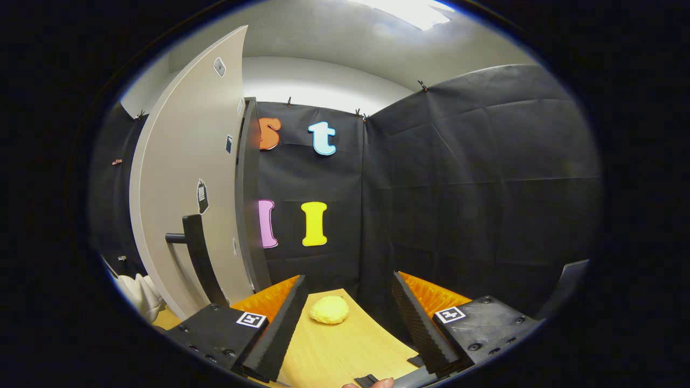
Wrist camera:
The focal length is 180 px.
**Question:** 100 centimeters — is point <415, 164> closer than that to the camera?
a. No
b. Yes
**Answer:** b

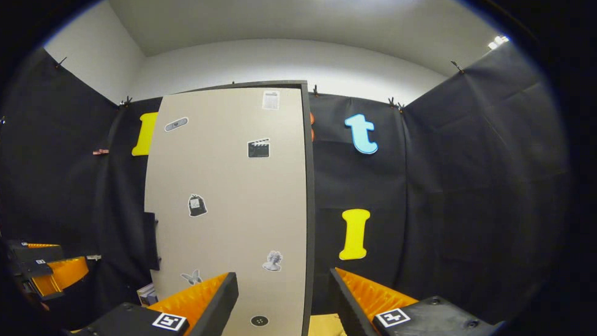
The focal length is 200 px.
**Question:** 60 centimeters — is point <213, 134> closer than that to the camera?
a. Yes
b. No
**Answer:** a

